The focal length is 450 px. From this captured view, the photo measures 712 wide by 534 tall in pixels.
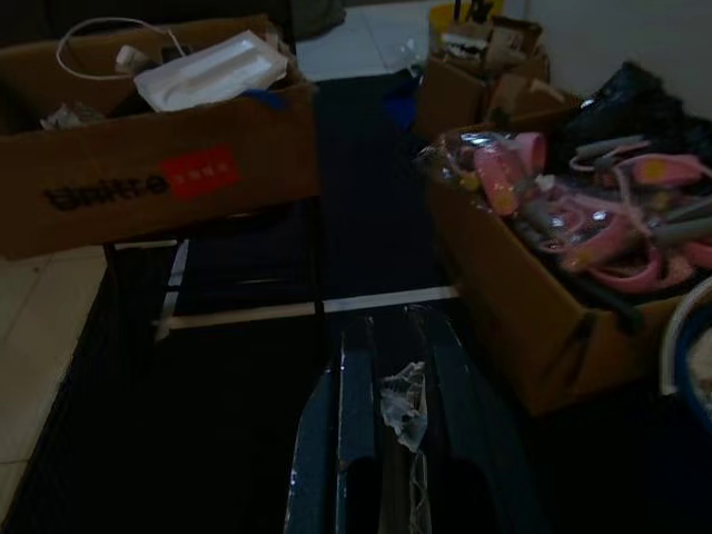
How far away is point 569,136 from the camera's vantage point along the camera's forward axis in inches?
33.84

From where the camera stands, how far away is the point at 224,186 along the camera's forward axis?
635 millimetres

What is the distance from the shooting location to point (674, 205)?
0.665 metres

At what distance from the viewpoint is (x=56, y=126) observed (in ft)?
2.104

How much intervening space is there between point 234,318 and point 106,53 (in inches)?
22.47

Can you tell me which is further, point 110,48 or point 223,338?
point 223,338

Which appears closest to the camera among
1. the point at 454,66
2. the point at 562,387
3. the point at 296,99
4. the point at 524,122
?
the point at 296,99

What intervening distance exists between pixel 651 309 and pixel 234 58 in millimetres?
662

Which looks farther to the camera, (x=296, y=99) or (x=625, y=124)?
(x=625, y=124)

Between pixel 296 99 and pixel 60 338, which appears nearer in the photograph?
pixel 296 99

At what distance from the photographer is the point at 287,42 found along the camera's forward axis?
823 millimetres

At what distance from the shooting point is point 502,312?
0.792m

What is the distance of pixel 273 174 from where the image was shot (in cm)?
64.4

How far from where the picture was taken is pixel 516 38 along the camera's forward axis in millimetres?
1201

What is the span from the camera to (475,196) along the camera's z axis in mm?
772

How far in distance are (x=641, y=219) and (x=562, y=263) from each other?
13.1cm

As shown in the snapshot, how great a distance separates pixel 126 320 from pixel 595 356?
84.3 cm

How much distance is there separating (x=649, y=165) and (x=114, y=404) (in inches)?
40.83

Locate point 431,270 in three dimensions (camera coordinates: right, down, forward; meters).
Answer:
(0.182, 0.025, 1.099)

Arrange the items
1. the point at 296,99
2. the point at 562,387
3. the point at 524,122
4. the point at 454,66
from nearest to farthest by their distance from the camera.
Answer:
the point at 296,99 → the point at 562,387 → the point at 524,122 → the point at 454,66

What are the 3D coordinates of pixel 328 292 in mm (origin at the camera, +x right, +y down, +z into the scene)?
(-63, 74, 1079)

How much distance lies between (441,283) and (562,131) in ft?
1.337

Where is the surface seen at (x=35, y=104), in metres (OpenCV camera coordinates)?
(-0.541, -0.264, 0.768)
